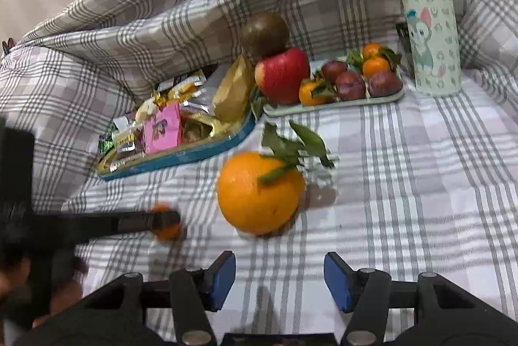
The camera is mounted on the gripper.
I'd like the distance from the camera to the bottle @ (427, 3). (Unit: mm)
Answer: 228 mm
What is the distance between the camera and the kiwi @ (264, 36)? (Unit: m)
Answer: 0.310 m
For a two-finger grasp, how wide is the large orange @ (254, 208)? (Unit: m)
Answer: 0.067 m
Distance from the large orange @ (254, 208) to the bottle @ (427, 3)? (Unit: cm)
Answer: 28.5 cm
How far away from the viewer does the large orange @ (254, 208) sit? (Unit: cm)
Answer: 21.3 cm
